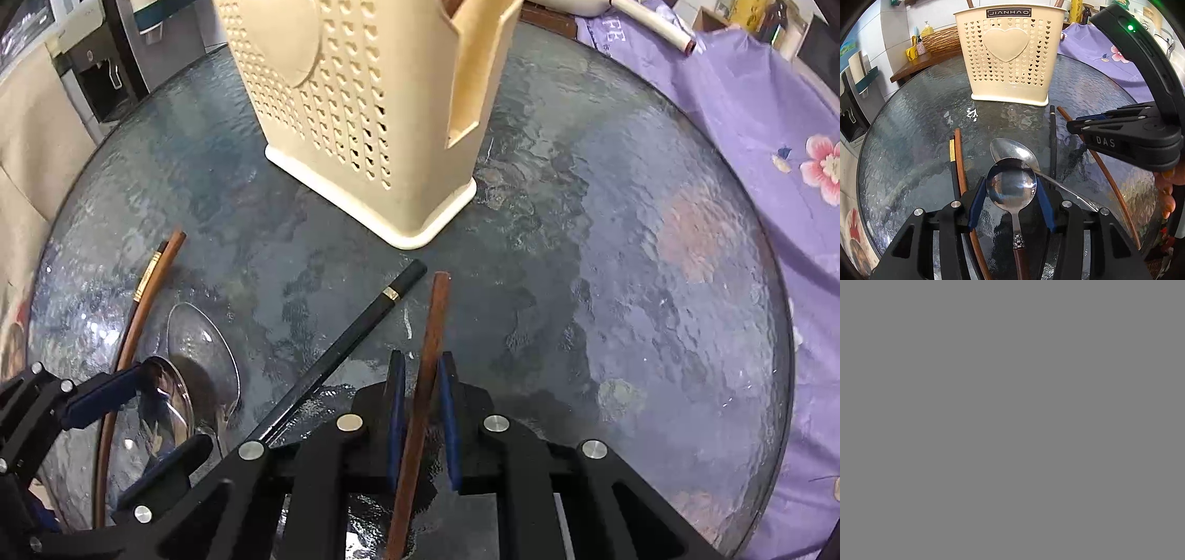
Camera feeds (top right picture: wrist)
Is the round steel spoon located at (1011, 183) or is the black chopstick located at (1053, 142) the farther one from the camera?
the black chopstick
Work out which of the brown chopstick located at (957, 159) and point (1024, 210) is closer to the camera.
Point (1024, 210) is nearer.
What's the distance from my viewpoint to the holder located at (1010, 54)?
Close to 14 cm.
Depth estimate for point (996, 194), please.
Roughly 11 cm.
